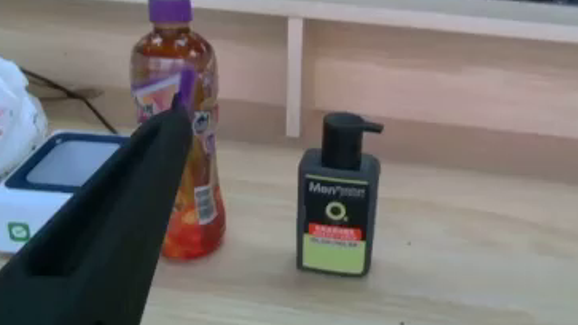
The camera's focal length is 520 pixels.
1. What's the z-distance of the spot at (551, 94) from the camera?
about 0.653 metres
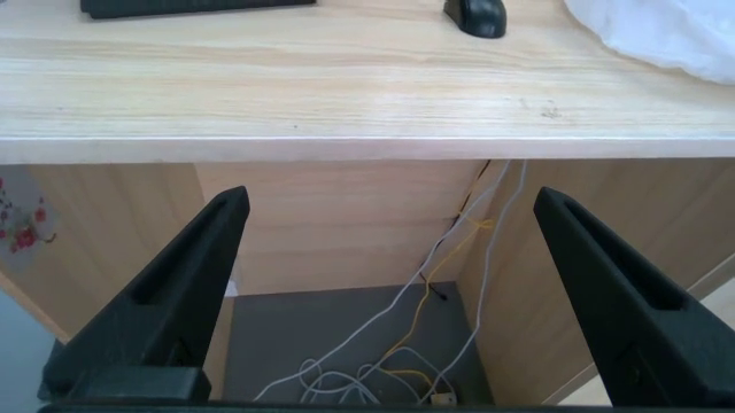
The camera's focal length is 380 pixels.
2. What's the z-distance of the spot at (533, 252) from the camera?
about 0.874 metres
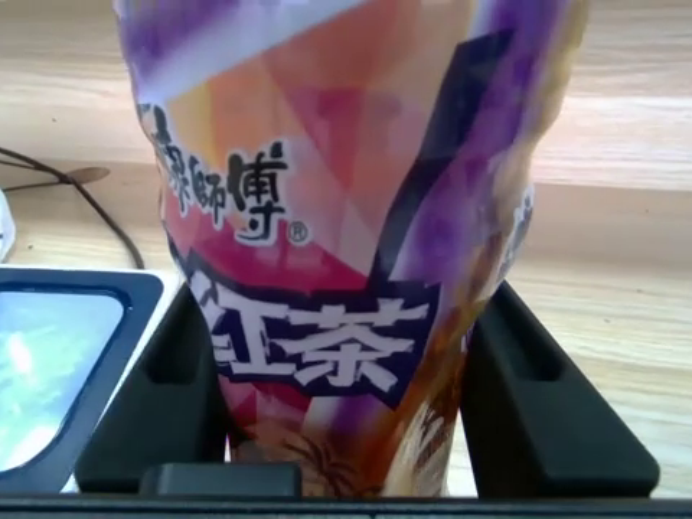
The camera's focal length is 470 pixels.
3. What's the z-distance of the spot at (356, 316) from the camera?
about 0.067 metres
